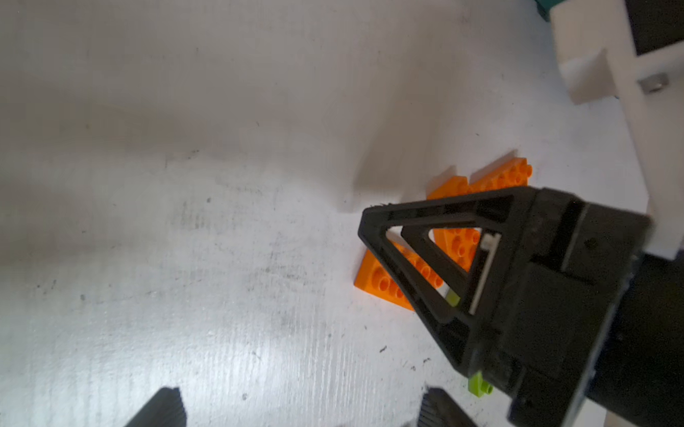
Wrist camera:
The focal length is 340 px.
camera to pixel (536, 202) longer than camera to pixel (93, 79)? True or false?
Answer: True
Please report how much more distance separates the camera from pixel (327, 99) than from pixel (217, 45). Use meters. No need to be exact. Just the number.
Answer: 0.04
How far is pixel (317, 6) from where the picture was taken, in meters? No need to be exact. Just the number.
Answer: 0.16
Please determine how far apart pixel (536, 202) and pixel (327, 99) are. Use meters. No need to be exact. Just the number.
Answer: 0.10
Which of these is closer to the viewer: pixel (27, 216) or pixel (373, 130)?
Answer: pixel (27, 216)
How far are pixel (217, 45) and pixel (373, 130) from each other, in meters? No need to be exact. Just the number.
Answer: 0.09
